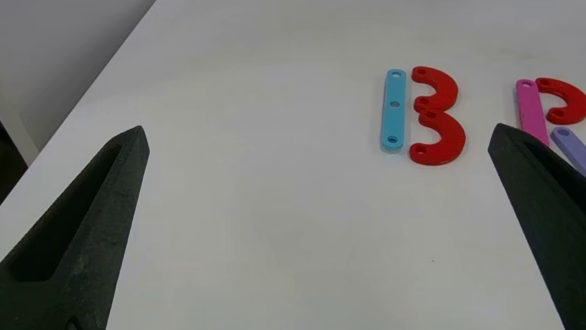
How much larger is the depth of pixel (372, 42) than that of pixel (528, 306)? (Unit: inches) Number only.
8.9
